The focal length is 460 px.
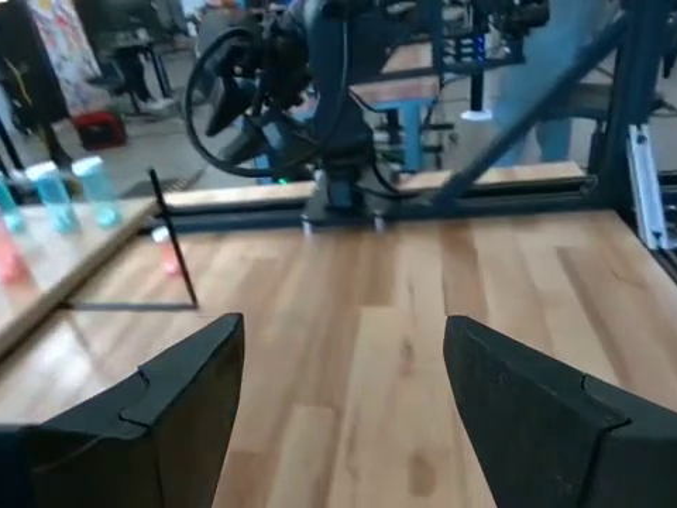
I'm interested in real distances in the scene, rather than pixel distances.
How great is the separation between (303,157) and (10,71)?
4.62m

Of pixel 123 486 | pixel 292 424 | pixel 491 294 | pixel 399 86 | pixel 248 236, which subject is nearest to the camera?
pixel 123 486

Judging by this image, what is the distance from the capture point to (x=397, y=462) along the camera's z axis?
1.116 ft

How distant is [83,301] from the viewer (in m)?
0.60

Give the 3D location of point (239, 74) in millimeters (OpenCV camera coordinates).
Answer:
(-99, -179, 449)

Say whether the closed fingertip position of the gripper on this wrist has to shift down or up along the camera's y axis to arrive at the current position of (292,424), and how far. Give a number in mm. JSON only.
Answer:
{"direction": "down", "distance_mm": 124}

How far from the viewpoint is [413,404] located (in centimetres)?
38.5

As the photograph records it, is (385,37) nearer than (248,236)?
Yes

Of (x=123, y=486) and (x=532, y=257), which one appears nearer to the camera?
(x=123, y=486)

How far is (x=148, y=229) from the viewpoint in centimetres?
76.9

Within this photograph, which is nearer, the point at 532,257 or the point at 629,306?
the point at 629,306

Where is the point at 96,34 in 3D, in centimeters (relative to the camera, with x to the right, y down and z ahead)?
(-264.8, -240.2, 482.8)

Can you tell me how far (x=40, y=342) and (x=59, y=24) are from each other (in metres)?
5.37

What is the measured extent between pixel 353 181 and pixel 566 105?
0.939 feet

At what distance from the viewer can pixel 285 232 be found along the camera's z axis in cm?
69.5

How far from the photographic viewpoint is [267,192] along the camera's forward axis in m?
0.82

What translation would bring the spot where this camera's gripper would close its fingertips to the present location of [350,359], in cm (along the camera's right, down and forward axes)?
(0.7, 8.1, 33.2)

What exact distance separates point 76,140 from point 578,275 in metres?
5.41

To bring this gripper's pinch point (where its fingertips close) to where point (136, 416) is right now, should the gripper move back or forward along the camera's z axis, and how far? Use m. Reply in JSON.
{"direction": "back", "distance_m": 0.052}

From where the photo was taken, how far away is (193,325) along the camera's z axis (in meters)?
0.52

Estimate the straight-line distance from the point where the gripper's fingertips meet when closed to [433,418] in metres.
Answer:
0.29

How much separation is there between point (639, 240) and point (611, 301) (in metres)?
0.14

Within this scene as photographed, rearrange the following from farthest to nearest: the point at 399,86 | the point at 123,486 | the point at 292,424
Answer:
1. the point at 399,86
2. the point at 292,424
3. the point at 123,486

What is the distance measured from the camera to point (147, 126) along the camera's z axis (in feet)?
17.21

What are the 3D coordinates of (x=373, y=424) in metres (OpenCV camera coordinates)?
(0.028, 0.139, 0.373)

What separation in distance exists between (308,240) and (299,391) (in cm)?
28.9

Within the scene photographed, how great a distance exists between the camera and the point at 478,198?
0.67 meters
